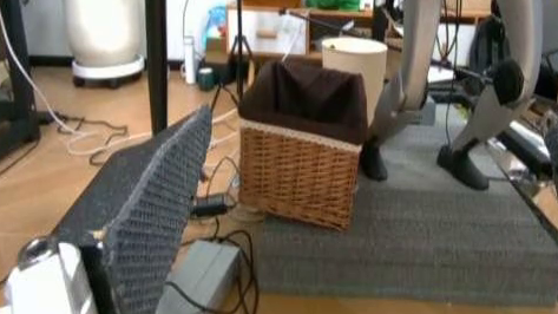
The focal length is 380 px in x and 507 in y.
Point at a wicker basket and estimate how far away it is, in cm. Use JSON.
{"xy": [297, 175], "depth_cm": 94.9}
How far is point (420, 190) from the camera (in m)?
1.165
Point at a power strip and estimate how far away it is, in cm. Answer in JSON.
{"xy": [205, 275], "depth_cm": 92.0}
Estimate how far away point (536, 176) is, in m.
1.319
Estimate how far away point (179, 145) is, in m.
0.099
